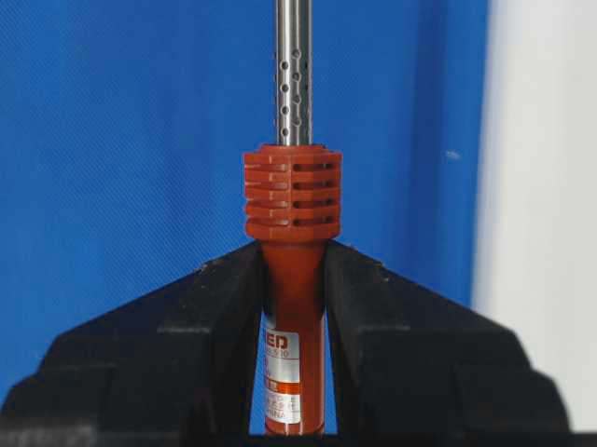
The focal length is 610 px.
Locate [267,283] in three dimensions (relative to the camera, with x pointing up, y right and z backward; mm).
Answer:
(-13, -7, -153)

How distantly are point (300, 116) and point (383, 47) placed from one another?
0.377 ft

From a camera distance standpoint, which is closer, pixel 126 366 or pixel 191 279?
pixel 126 366

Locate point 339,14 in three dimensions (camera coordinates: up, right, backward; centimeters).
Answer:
(8.9, 1.8, -24.6)

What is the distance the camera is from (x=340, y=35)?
247 mm

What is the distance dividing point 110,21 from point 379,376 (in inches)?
7.97

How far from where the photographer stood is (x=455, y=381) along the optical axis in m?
0.07

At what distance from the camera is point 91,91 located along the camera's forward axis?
233mm

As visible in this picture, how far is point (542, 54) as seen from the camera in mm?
261

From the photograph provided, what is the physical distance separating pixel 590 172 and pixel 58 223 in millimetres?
225

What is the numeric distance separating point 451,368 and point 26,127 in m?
0.20

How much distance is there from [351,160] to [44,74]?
0.408 ft

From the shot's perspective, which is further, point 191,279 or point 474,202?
point 474,202

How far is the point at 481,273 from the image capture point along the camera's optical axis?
0.26m

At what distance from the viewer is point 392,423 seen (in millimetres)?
70

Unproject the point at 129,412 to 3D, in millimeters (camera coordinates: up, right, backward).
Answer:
(-21, -19, -69)

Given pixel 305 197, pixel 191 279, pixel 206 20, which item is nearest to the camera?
pixel 191 279

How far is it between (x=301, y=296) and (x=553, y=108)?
0.17 metres

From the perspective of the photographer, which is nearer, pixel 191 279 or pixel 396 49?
pixel 191 279

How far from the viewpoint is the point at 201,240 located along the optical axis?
24.3 cm

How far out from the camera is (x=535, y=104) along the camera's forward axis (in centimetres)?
26.2

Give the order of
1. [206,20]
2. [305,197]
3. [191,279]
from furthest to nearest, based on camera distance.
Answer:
[206,20], [305,197], [191,279]

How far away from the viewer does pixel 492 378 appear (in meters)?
0.07
